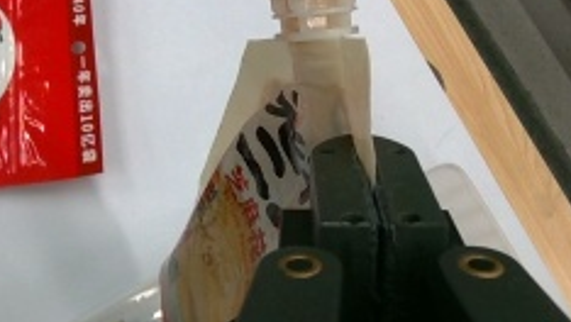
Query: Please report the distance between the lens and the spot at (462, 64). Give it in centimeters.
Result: ~47.9 cm.
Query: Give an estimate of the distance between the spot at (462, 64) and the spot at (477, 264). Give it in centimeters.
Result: ~44.2 cm.
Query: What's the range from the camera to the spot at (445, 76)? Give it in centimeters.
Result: ~46.4 cm.
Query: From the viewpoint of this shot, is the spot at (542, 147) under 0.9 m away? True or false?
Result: False.
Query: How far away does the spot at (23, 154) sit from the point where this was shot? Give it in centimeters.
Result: ~28.2 cm.
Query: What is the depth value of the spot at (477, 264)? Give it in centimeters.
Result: ~7.2 cm.
